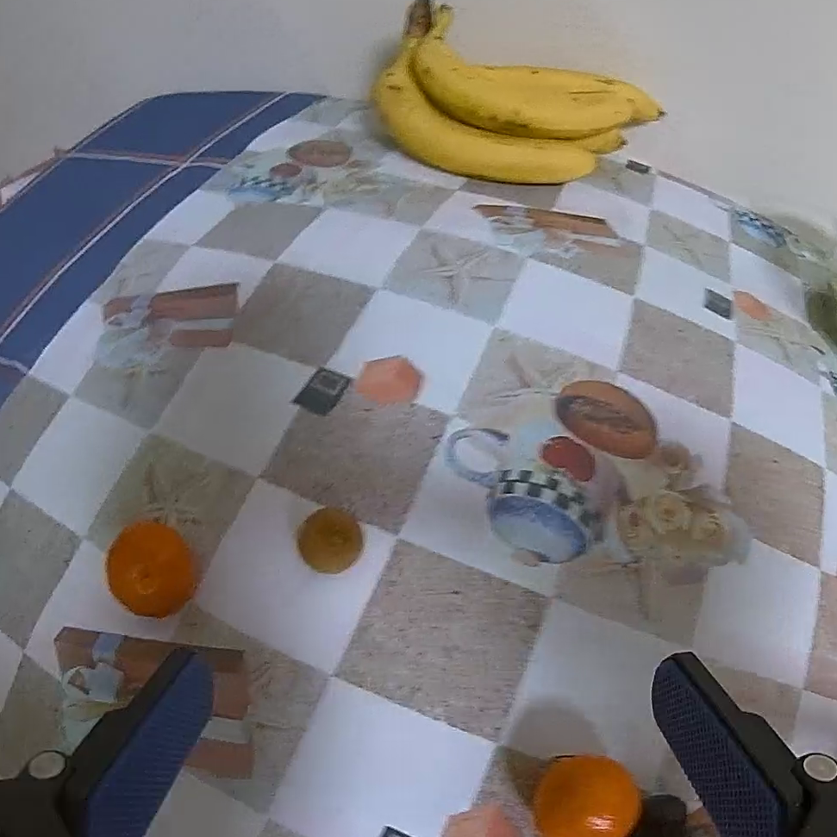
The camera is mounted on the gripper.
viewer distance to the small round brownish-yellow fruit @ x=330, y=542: 19.2 cm
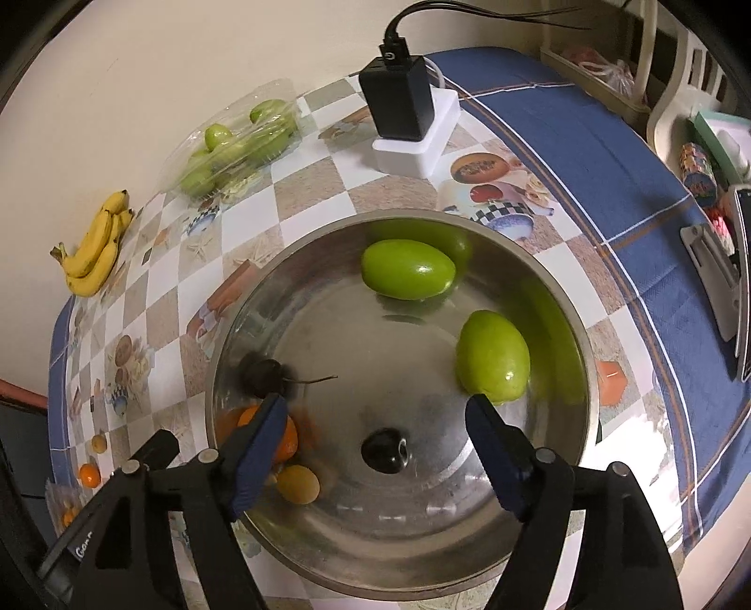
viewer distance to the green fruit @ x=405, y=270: 16.3 cm
